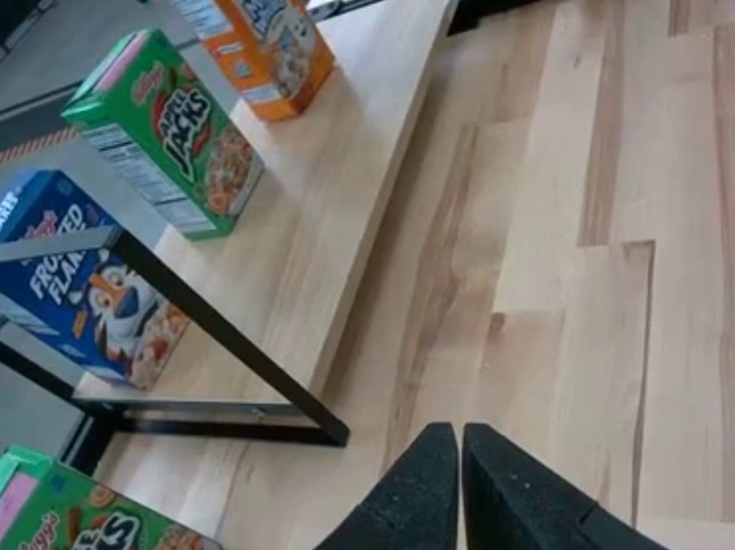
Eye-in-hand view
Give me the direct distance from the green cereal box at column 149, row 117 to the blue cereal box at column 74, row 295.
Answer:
around 12.4 centimeters
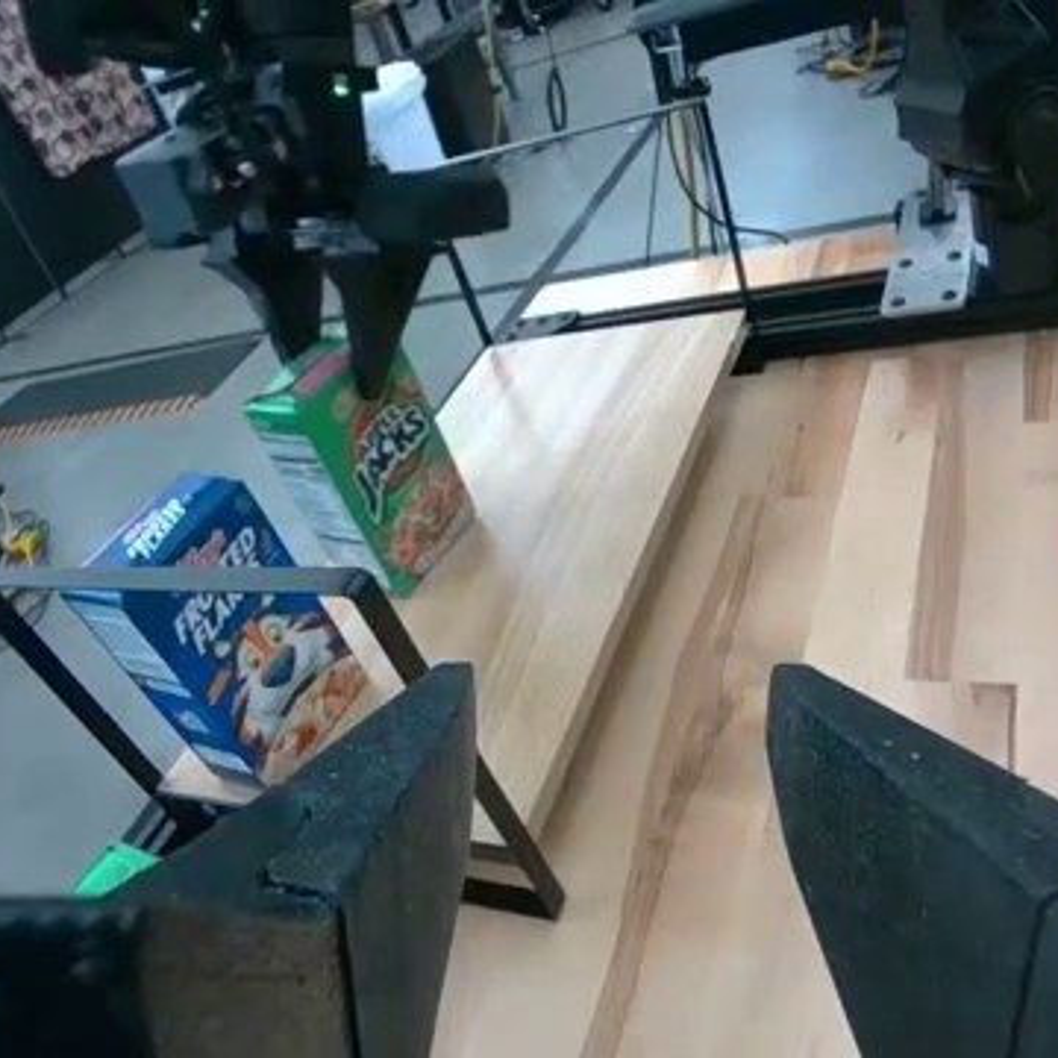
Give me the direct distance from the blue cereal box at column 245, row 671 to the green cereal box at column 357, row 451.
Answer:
around 12.1 centimeters
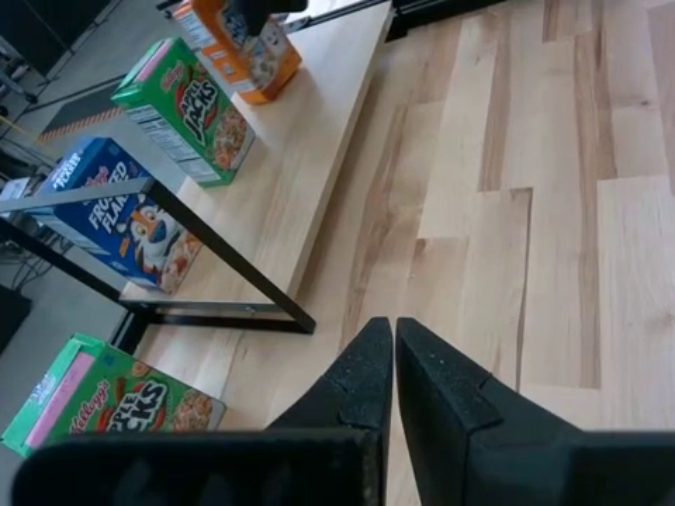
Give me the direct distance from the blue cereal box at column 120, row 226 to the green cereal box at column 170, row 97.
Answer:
around 12.6 centimeters
